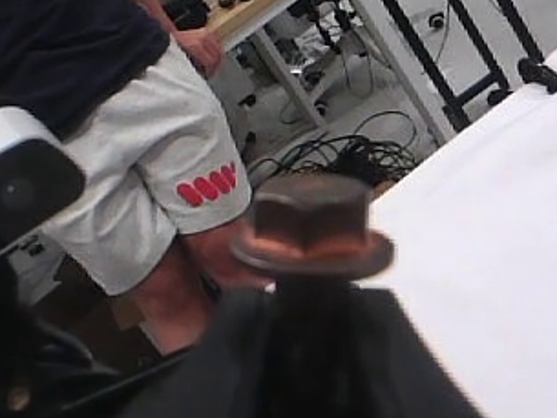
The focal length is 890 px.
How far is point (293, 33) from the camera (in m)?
3.142
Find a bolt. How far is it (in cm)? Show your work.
Location: (304, 230)
Edge pixels: (311, 276), (316, 176)
Apparent size = √((316 − 311)² + (276 − 176)²) = 100 px
True size ≈ 1.3 cm
Depth = focal length × true size / apparent size = 890 × 1.3 / 100 = 11.6 cm
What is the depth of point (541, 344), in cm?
51.1
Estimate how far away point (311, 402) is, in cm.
11.1
